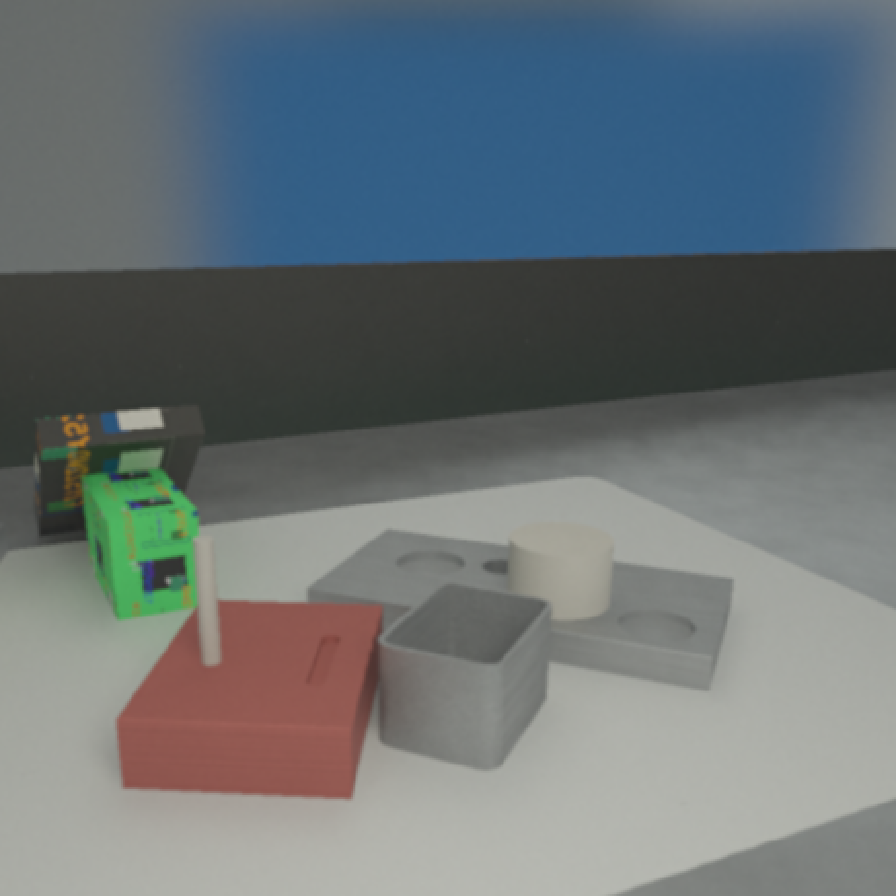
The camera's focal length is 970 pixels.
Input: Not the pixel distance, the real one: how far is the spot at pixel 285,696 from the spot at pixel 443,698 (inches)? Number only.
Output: 2
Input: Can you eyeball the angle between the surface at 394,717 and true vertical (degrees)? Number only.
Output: 0
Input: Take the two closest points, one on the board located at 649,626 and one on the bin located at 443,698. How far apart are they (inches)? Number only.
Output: 1
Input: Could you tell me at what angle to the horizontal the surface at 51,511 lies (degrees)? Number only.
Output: 41
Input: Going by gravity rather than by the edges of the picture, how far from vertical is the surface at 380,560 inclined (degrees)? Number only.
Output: 90
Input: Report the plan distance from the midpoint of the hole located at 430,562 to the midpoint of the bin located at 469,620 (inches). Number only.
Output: 5
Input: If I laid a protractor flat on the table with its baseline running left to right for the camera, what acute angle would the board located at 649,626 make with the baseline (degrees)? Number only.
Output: 21
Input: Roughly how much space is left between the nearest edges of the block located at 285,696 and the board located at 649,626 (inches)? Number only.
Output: 1
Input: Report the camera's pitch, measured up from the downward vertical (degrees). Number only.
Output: 76
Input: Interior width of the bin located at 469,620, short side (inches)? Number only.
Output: 2
